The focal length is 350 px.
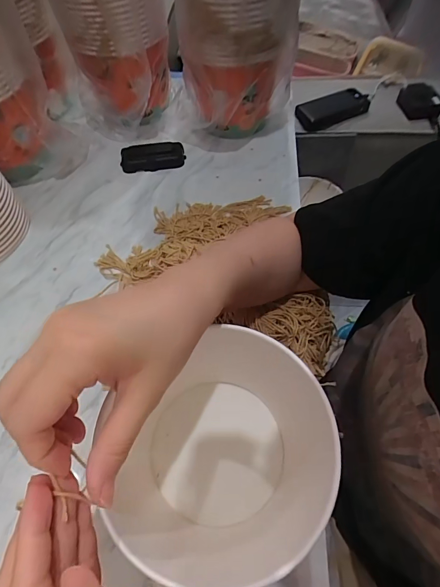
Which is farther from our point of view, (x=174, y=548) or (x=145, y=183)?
(x=145, y=183)

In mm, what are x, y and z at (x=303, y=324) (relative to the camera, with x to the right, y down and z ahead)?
(95, 35, 402)

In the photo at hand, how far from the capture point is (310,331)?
0.403 m

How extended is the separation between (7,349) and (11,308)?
57 mm

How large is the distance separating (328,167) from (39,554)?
819mm

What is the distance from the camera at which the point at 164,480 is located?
1.114 ft

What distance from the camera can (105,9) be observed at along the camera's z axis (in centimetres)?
50.3

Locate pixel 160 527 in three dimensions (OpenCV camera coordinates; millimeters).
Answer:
(-54, 211, 319)

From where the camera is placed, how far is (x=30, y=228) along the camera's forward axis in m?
0.545

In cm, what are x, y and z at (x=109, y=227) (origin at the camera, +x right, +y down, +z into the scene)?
(-16.9, -10.0, 54.0)

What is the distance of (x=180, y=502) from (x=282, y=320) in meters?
0.205

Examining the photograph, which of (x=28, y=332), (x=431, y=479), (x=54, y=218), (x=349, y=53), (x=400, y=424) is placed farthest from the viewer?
(x=349, y=53)

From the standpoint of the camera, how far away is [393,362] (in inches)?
12.96

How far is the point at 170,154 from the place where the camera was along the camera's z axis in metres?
0.601

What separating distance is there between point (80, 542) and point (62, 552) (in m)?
0.013

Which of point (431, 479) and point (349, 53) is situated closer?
point (431, 479)

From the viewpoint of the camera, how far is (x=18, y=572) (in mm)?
168

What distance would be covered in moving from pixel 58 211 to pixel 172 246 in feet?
0.724

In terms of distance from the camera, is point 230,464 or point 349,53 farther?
point 349,53

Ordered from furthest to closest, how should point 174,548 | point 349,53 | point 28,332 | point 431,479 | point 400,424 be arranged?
point 349,53
point 28,332
point 400,424
point 431,479
point 174,548

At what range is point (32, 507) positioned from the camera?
18.5 cm

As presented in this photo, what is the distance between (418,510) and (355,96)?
801 millimetres

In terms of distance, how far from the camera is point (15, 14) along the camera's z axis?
0.459 metres
